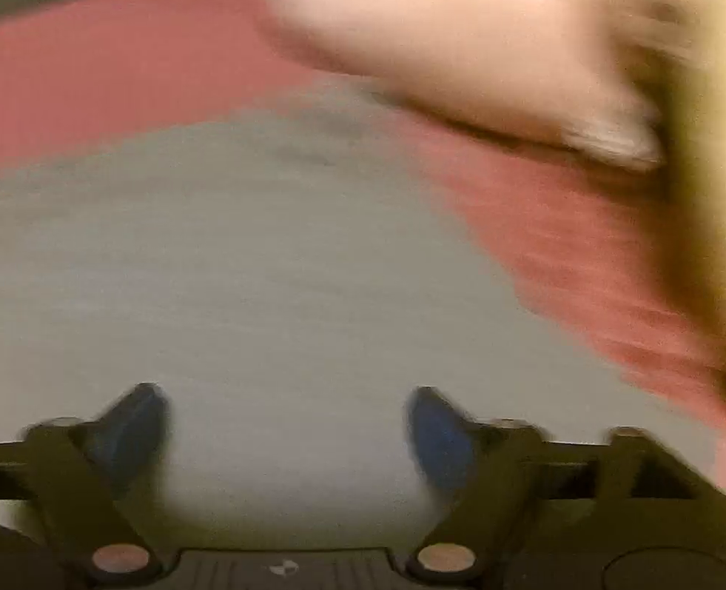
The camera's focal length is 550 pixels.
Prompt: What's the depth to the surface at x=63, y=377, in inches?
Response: I'd say 5.5 in.

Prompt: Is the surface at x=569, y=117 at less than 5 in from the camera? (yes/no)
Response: No

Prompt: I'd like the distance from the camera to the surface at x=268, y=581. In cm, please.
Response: I'd estimate 5.5 cm.

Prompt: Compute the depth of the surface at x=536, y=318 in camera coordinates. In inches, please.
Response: I'd say 7.8 in.

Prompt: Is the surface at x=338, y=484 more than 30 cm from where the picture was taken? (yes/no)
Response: No

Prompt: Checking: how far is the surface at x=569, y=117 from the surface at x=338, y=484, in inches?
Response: About 9.3 in.

